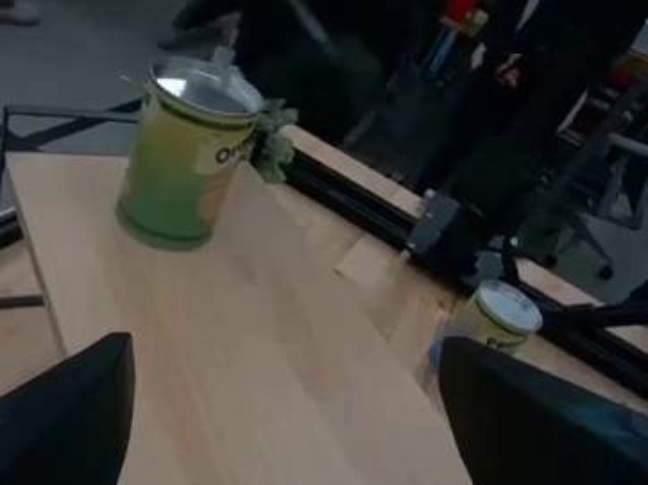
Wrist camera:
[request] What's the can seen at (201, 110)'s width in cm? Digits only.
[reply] 6.0
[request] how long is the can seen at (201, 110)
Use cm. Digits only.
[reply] 11.6
